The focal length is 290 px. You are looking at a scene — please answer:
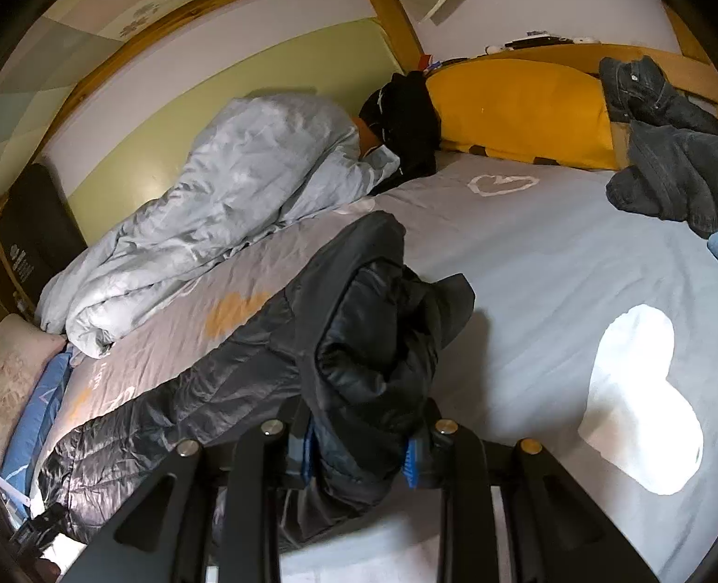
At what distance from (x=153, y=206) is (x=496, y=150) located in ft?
3.121

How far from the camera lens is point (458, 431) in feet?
0.239

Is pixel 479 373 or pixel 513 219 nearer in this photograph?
pixel 479 373

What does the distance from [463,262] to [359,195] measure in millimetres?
359

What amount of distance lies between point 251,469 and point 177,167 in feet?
3.575

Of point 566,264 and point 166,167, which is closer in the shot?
point 566,264

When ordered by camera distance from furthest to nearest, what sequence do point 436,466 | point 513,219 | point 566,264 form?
point 513,219 → point 566,264 → point 436,466

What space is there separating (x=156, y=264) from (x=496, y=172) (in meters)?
0.778

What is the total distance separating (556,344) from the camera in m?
0.169

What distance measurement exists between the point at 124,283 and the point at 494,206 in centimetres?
81.9

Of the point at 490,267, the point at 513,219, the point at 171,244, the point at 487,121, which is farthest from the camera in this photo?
the point at 171,244

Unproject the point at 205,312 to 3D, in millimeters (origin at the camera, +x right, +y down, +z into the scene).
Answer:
(-288, 38, 478)

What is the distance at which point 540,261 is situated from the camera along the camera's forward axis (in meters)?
0.242

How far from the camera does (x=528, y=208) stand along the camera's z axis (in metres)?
0.327

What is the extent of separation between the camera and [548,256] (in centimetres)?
24.1

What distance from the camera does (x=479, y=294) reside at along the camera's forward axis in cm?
24.6

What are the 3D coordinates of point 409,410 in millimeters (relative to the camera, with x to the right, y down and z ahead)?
(16, 38, 84)

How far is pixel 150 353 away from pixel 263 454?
22.84 inches

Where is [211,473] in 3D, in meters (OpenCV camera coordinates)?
(-0.042, 0.051, 0.060)

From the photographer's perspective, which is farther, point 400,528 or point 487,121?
point 487,121

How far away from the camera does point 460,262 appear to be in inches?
11.60

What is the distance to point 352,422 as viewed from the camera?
0.078m

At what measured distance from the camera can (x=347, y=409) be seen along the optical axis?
0.079 m
